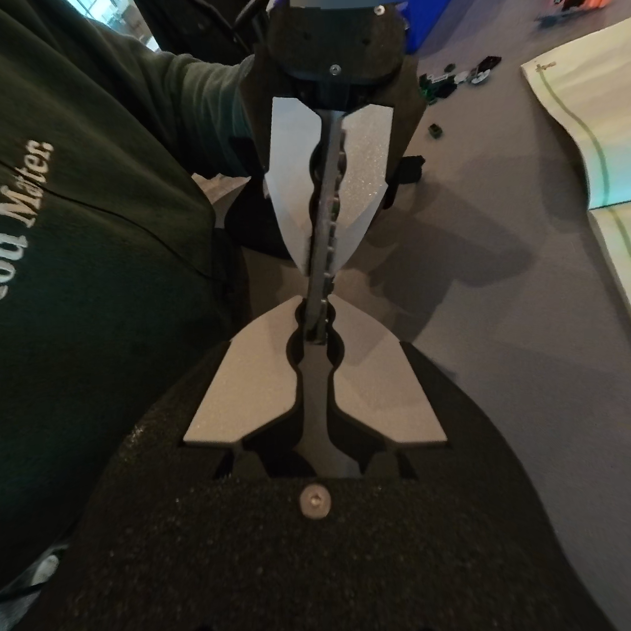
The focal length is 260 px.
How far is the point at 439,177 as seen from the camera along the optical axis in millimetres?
241

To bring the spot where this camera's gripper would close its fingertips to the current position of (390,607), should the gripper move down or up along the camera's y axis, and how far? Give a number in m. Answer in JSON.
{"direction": "down", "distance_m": 0.051}

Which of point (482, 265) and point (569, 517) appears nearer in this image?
point (569, 517)

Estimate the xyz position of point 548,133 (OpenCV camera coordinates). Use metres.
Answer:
(0.183, -0.143, 0.208)

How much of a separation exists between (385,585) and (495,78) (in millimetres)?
388

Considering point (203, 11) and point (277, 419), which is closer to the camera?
point (277, 419)

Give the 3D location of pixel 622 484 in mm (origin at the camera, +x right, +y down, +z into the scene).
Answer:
(138, 76, 119)

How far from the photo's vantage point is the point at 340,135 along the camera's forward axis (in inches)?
4.99

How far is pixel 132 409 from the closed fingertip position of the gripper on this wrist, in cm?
16.5

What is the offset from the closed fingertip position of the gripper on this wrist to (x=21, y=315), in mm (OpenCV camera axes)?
(-176, 8, 14)

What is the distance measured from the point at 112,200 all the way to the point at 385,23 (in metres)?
0.224

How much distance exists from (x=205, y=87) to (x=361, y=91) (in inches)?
8.90

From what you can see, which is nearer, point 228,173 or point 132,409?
point 132,409

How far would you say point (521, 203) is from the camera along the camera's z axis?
0.638 feet

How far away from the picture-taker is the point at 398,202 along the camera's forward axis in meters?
0.251

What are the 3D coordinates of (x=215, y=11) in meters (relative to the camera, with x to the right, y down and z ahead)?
(-0.340, -1.031, 0.897)

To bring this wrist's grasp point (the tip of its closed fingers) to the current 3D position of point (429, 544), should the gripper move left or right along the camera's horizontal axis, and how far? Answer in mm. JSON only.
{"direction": "right", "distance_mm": 19}

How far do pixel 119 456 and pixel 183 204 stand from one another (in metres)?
0.270

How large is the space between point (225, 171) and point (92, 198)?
0.181m

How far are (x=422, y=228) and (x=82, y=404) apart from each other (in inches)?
11.12

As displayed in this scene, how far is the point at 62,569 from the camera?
4.5 cm

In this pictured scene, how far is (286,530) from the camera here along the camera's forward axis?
0.046 meters

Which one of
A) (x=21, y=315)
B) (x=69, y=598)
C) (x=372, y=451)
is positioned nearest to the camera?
(x=69, y=598)

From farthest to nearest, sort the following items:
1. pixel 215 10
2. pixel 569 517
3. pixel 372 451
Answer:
pixel 215 10 → pixel 569 517 → pixel 372 451

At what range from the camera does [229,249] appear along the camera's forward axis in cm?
33.8

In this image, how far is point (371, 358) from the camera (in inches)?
3.47

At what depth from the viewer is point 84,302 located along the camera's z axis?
7.10 inches
